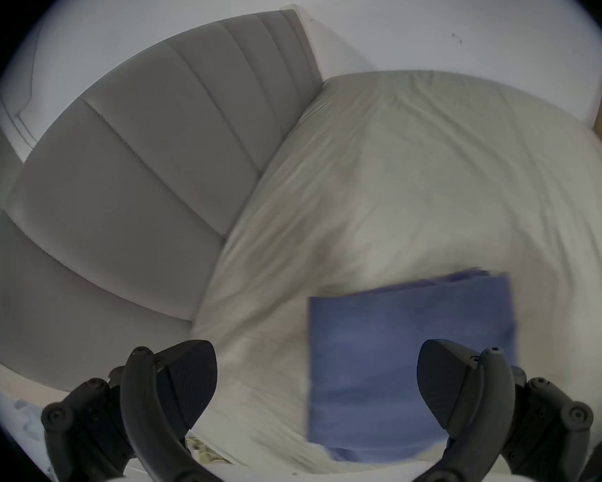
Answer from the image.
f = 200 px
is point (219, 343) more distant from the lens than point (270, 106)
no

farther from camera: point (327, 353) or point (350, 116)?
point (350, 116)

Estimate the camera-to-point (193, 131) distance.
0.264 meters

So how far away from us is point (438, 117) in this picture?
0.357 meters

